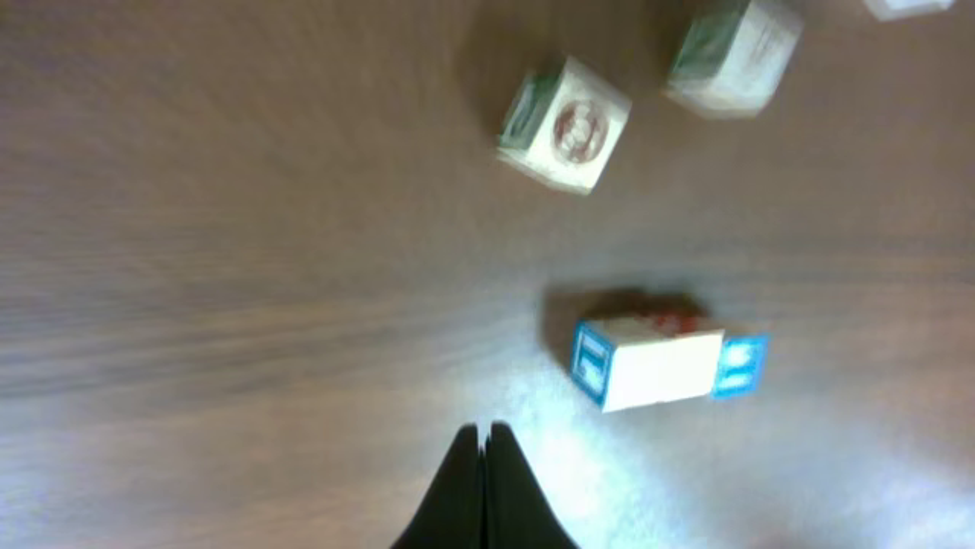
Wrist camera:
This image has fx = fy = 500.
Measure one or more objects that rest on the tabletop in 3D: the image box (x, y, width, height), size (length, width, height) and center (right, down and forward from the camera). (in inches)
1. green and white block: [498, 58, 133, 136], [2.2, 1.6, 1.2], [1.3, -2.5, 7.7] in

